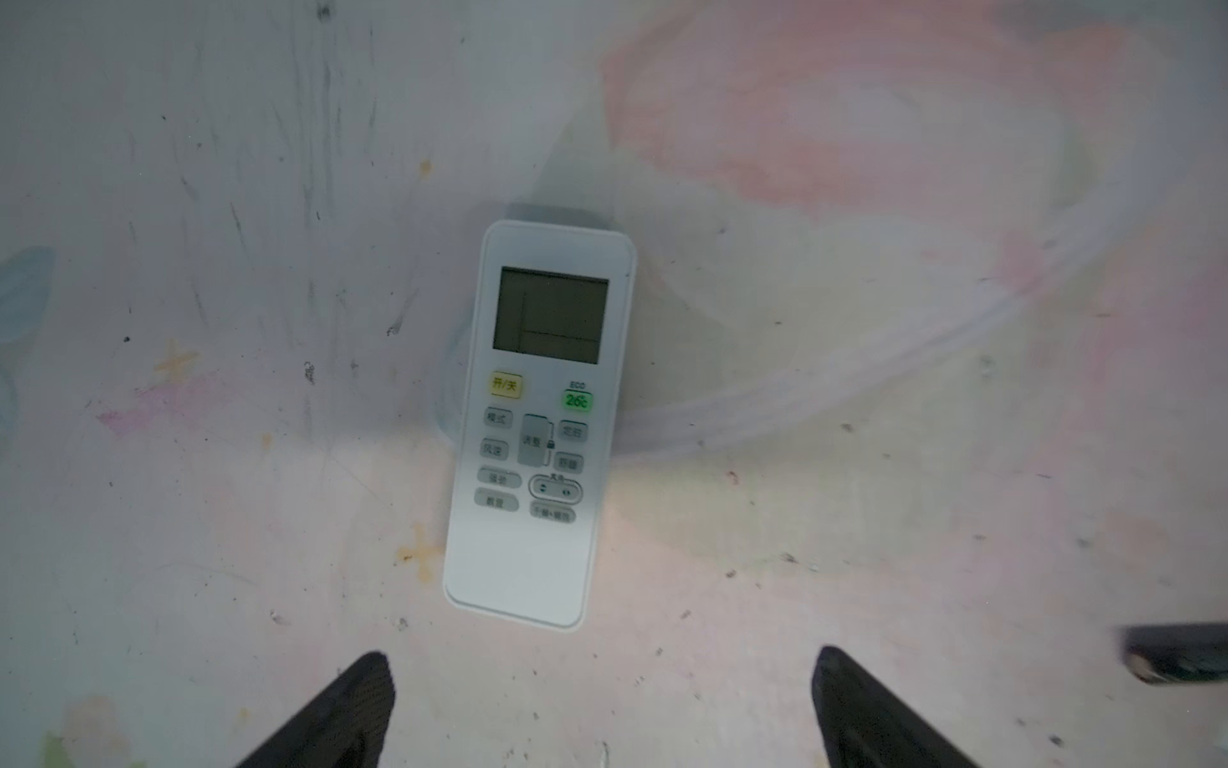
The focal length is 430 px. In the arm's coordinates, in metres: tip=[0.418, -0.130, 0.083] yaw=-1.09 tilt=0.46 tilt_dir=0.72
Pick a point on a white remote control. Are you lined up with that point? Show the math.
White remote control: pixel (556, 276)
Going straight down, the gripper lands at: (615, 556)
Error right in the picture ≈ -0.018 m
Error up in the picture ≈ 0.096 m
Picture right, in the arm's axes = (cos(yaw), sin(yaw)) = (cos(-1.09), sin(-1.09)) = (0.462, -0.887)
Picture up, in the arm's axes = (-sin(yaw), cos(yaw)) = (0.887, 0.462)
Move = error right * picture right + error up * picture up = -0.018 * (0.462, -0.887) + 0.096 * (0.887, 0.462) = (0.077, 0.060) m
Goal = tip + move = (0.418, -0.130) + (0.077, 0.060) = (0.495, -0.070) m
Distance to move = sqrt(0.077^2 + 0.060^2) = 0.098 m
Lined up (within 0.02 m)? 0.098 >= 0.02, so no
